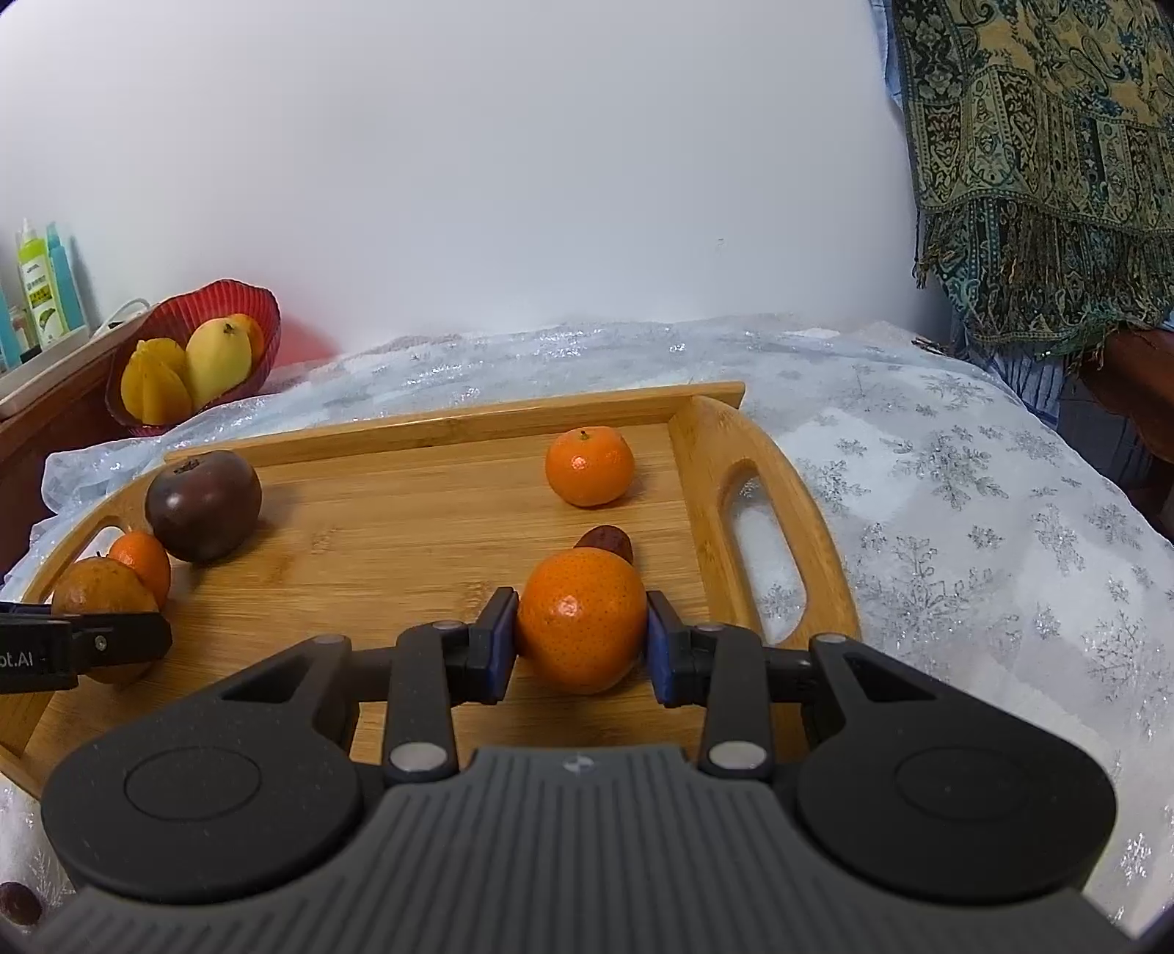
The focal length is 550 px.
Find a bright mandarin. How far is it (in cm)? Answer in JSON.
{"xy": [582, 621], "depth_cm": 11.8}
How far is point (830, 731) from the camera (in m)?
0.07
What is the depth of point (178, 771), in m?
0.04
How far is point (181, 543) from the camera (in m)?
0.21
